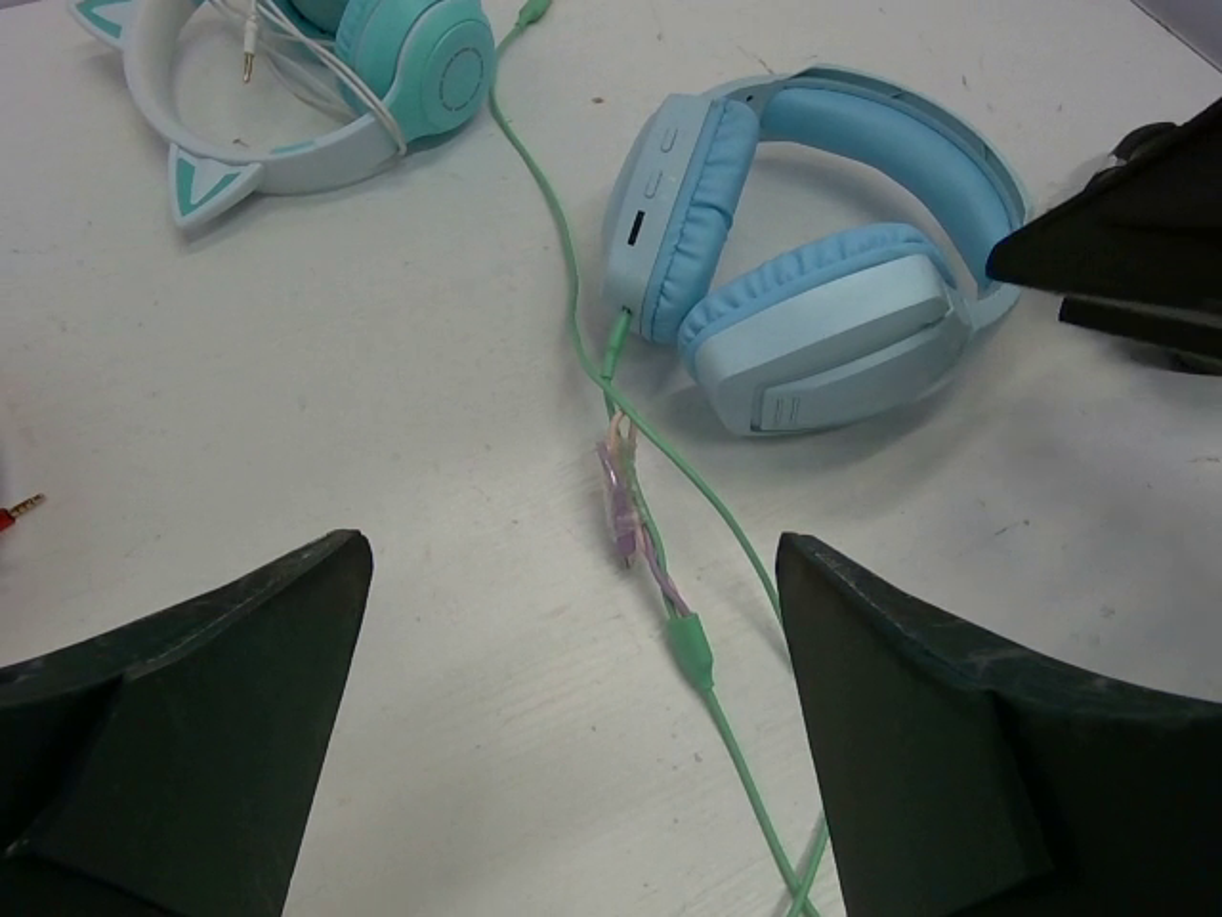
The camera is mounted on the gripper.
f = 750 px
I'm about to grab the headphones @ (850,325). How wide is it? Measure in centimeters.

16.6

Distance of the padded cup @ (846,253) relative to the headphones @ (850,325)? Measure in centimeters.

3.0

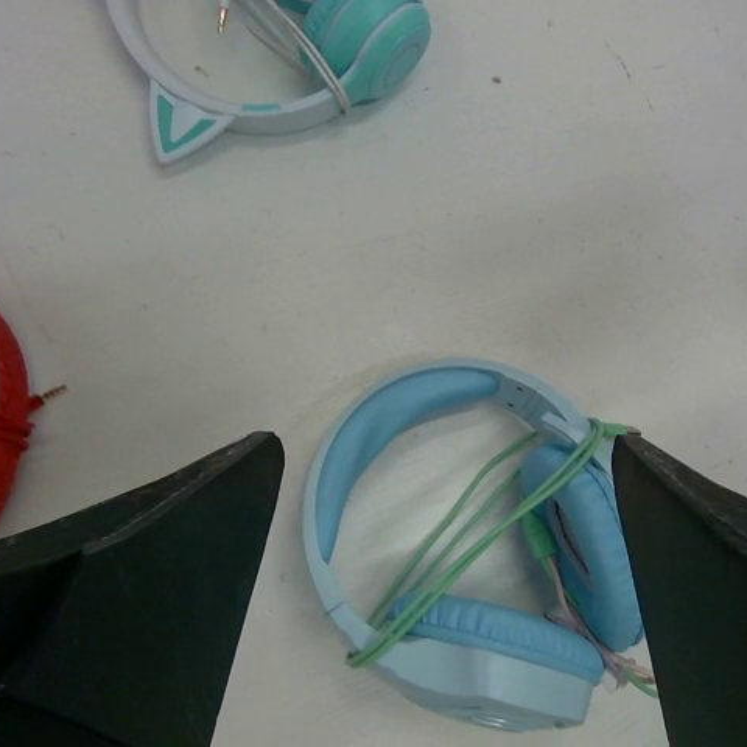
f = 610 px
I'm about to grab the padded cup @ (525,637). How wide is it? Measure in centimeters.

2.1

